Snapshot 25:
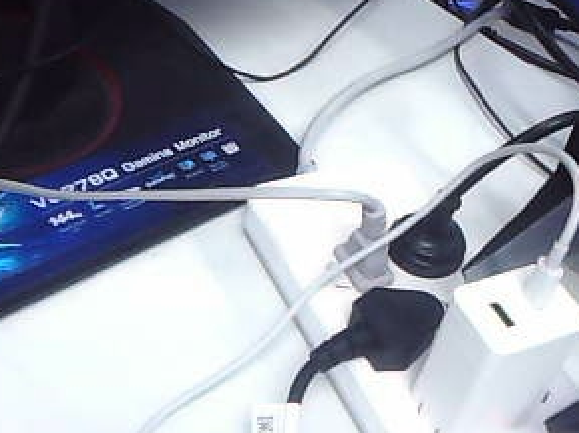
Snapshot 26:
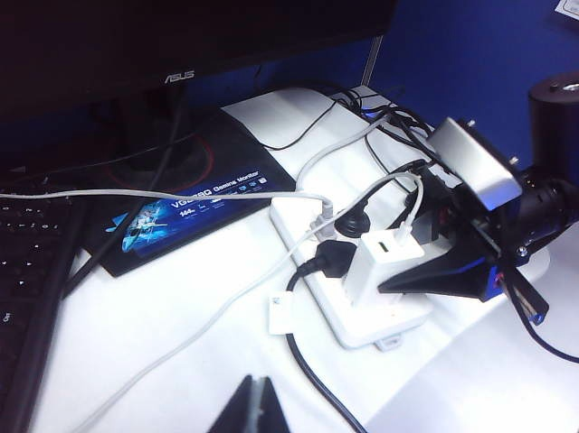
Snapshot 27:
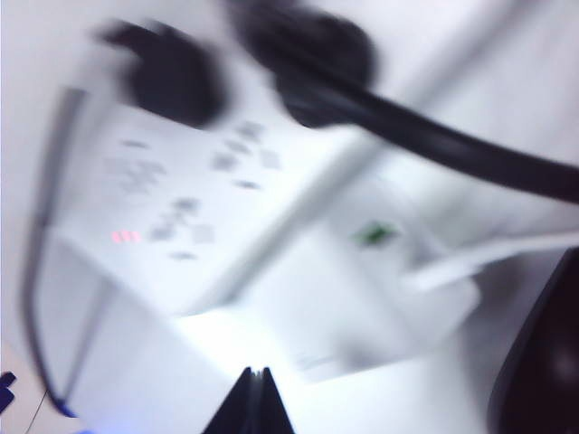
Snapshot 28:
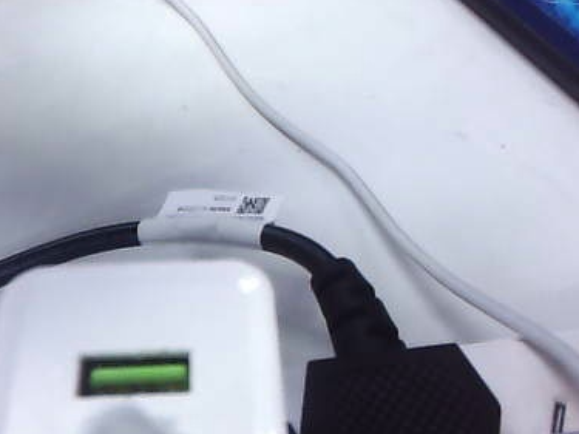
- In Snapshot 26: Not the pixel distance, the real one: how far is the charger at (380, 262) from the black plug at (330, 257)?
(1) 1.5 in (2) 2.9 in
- 2
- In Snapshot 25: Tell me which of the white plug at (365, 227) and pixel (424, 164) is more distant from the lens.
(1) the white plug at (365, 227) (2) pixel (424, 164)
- 2
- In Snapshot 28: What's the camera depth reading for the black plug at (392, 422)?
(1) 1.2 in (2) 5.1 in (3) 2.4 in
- 2
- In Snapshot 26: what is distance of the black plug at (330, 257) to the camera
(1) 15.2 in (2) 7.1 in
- 1
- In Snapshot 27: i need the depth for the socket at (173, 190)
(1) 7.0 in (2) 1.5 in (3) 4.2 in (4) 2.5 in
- 1
